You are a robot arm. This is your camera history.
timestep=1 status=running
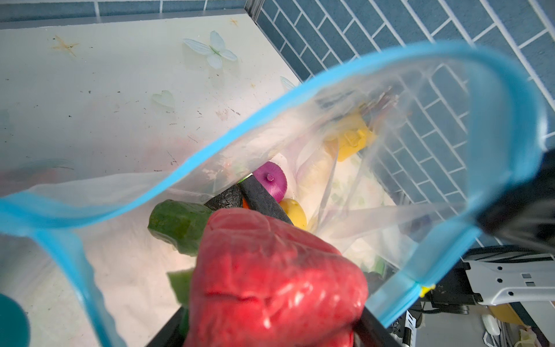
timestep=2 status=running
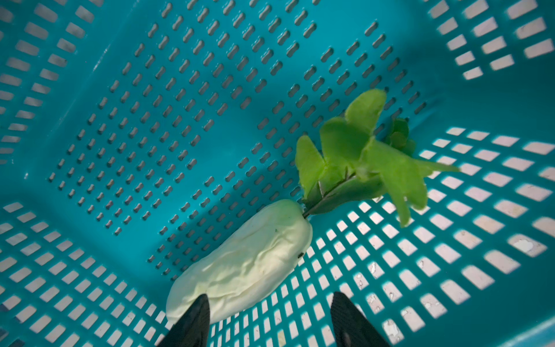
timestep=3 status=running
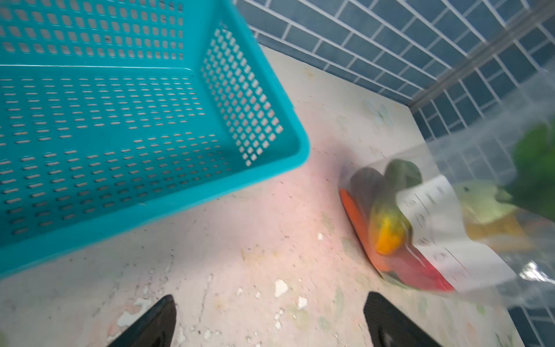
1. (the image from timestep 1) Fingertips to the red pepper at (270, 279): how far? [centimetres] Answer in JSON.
{"value_cm": 4.1}
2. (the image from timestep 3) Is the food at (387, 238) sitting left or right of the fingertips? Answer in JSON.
{"value": "right"}
